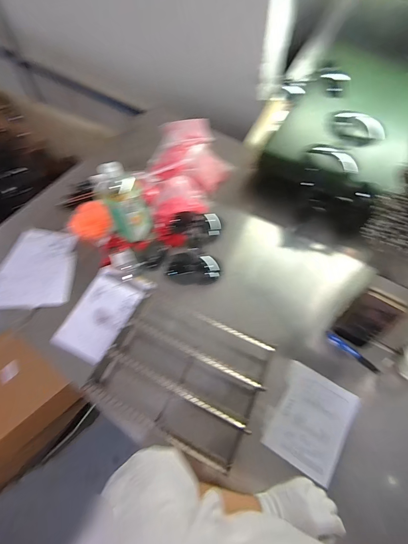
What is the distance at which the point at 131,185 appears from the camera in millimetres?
677

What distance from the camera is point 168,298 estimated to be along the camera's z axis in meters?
0.68

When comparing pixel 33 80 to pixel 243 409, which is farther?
pixel 33 80

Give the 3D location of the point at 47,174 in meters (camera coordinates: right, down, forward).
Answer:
(-0.673, -0.418, 1.246)

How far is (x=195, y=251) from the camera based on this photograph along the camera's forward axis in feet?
2.38

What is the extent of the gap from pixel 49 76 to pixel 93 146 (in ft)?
2.72

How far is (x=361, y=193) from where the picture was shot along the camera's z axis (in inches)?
29.04

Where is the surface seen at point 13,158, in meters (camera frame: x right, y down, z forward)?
(-0.749, -0.446, 1.138)

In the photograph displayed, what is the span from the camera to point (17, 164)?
1.16m

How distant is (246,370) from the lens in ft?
2.27

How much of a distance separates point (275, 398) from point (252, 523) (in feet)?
1.06

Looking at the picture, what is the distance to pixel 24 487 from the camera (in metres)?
1.26

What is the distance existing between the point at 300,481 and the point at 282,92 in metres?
0.95

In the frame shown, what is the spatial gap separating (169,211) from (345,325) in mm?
511

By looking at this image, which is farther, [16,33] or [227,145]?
[16,33]

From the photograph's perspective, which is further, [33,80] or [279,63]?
[33,80]

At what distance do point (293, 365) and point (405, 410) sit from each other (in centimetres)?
33.2

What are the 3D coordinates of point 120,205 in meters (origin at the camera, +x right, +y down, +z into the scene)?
(-0.187, -0.148, 0.650)

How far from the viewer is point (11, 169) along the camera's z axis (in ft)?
3.60

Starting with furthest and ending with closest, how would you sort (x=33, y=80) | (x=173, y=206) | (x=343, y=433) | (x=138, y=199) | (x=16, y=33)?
(x=33, y=80)
(x=16, y=33)
(x=173, y=206)
(x=138, y=199)
(x=343, y=433)

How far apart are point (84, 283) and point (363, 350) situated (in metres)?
0.77

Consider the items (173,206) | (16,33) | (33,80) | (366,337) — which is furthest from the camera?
(33,80)

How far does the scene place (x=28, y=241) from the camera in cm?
80.7
